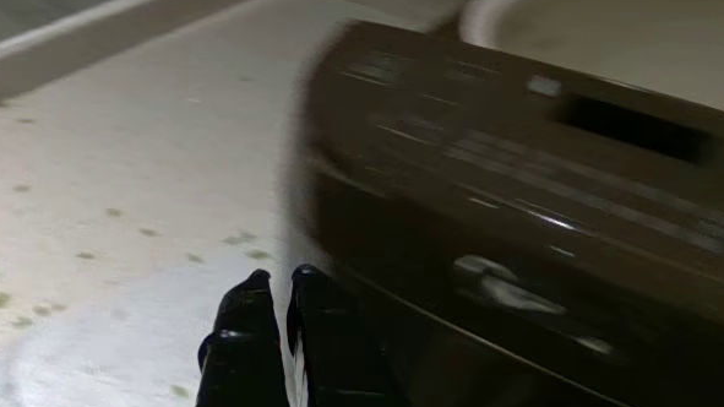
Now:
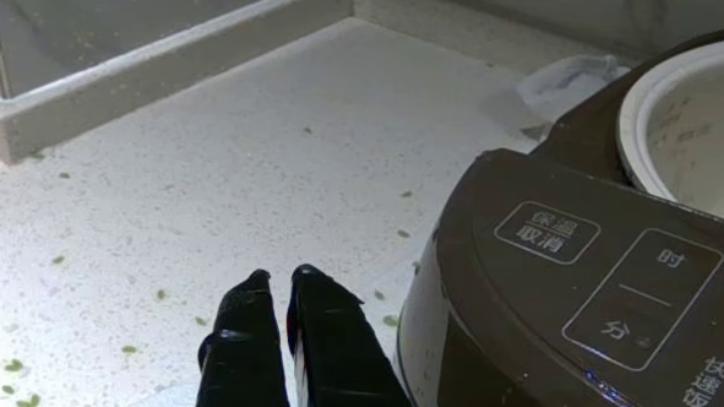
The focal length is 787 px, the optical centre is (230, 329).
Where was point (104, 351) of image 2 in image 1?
[62, 258]
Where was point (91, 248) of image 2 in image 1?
[50, 178]
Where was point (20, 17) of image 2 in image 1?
out of view
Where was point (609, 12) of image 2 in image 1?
out of view
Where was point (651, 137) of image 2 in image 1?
[504, 37]
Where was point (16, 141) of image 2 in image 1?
out of view
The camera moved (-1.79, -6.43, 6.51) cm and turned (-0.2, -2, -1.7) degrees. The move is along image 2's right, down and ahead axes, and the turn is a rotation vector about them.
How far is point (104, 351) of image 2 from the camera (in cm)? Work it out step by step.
Same point in image 1: (62, 258)
Lens distortion: small
Without the rotation = (62, 258) rotated by (0.2, 2, 1.7) degrees = (93, 251)
Shift in y = 251 - 351 = -100 px
Pixels from centre = 251 - 329 = -78 px
Depth = (focal length · move down - pixels from centre · move ahead) / shift = (787 · (-6.43) - (-78) · 6.51) / (-100) = (-5060.41 - (-507.78)) / (-100) = -4552.63 / (-100) = 45.5 cm
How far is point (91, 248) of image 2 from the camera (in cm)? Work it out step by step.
Same point in image 1: (50, 178)
Lens distortion: small
Without the rotation = (50, 178) rotated by (0.2, 2, 1.7) degrees = (83, 171)
Shift in y = 171 - 248 = -77 px
Pixels from centre = 171 - 329 = -158 px
Depth = (focal length · move down - pixels from centre · move ahead) / shift = (787 · (-6.43) - (-158) · 6.51) / (-77) = (-5060.41 - (-1028.58)) / (-77) = -4031.83 / (-77) = 52.4 cm
